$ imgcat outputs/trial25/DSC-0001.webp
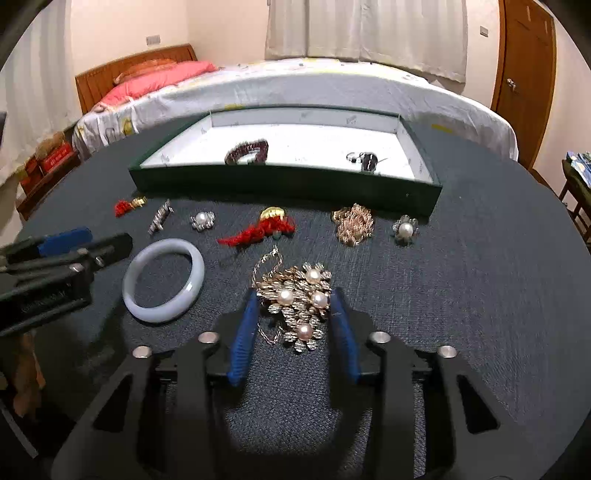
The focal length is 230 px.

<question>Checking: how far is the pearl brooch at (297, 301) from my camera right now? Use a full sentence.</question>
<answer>From where the picture was taken, the pearl brooch at (297, 301) is about 125 mm away.</answer>
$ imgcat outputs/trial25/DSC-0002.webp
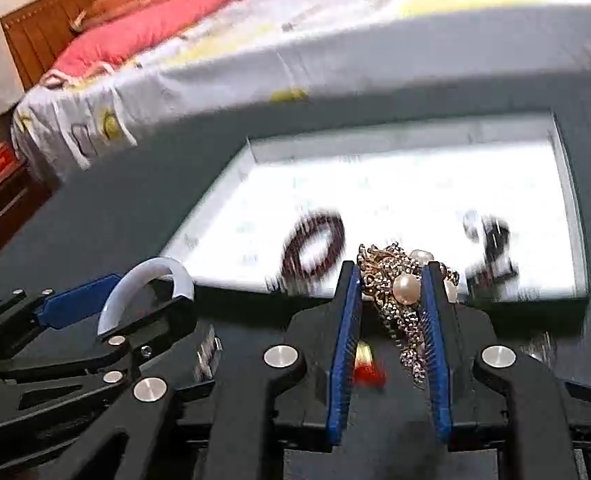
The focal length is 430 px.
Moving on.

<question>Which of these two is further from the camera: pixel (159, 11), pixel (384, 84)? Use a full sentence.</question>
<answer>Out of pixel (159, 11) and pixel (384, 84), the one further from the camera is pixel (159, 11).</answer>
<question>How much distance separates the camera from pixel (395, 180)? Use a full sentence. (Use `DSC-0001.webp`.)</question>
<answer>The range from the camera to pixel (395, 180) is 159 mm.</answer>
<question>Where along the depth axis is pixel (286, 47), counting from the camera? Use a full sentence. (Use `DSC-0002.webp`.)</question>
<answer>Looking through the camera, pixel (286, 47) is about 677 mm away.</answer>
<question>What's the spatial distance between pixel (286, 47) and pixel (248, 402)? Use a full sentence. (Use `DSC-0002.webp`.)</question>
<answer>Going straight from pixel (286, 47) to pixel (248, 402) covers 701 mm.</answer>
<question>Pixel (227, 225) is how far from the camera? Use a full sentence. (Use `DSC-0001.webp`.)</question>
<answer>The distance between the lens and pixel (227, 225) is 181 mm.</answer>
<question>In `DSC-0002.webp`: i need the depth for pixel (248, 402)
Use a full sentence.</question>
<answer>Pixel (248, 402) sits 72 mm from the camera.</answer>
